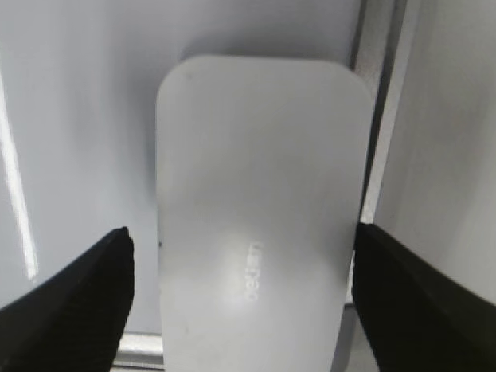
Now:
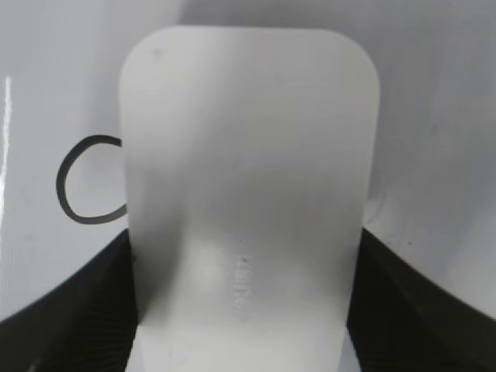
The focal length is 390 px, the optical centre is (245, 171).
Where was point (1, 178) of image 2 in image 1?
out of view
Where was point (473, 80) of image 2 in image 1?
out of view
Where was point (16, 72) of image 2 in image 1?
out of view
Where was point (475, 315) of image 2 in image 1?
on the gripper
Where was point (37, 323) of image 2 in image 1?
on the gripper
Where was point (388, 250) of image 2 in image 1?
on the gripper
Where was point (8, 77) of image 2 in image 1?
out of view
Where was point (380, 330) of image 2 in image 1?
on the gripper
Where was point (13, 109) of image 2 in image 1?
out of view
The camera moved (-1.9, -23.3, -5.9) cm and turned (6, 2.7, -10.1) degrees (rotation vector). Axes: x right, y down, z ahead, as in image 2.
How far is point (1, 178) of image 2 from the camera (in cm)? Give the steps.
Match in image 1: out of view, so can't triangulate
Depth by eye ≈ 15.2 cm
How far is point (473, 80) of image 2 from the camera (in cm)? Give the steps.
Match in image 1: out of view, so can't triangulate
Depth by eye ≈ 13.1 cm
